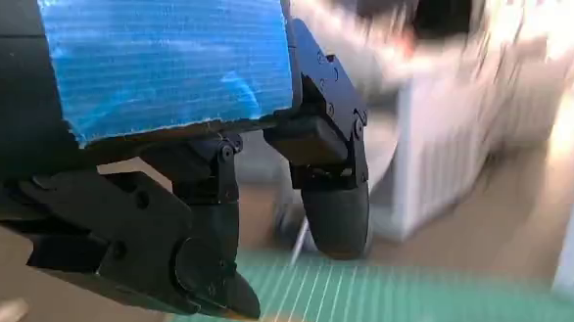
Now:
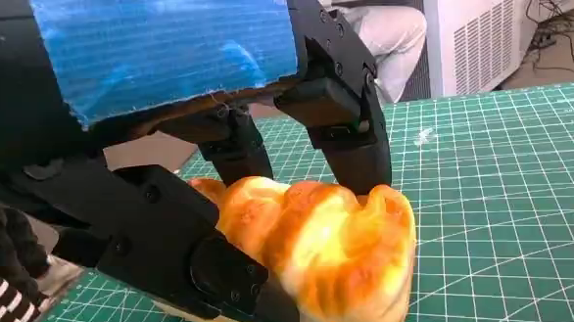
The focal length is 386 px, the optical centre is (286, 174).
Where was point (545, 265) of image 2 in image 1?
out of view
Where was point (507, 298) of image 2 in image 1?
out of view
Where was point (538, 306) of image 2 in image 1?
out of view
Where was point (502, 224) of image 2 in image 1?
out of view
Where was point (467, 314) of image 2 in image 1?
out of view
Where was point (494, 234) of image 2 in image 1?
out of view
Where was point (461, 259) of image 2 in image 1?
out of view
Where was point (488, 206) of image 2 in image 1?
out of view
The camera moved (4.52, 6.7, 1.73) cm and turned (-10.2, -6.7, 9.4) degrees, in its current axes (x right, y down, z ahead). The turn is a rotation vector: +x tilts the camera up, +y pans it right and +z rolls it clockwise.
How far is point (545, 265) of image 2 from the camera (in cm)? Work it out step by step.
In image 1: out of view, so can't triangulate
Estimated depth ≈ 14.3 cm
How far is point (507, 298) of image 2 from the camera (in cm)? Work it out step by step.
In image 1: out of view, so can't triangulate
Estimated depth ≈ 13.6 cm
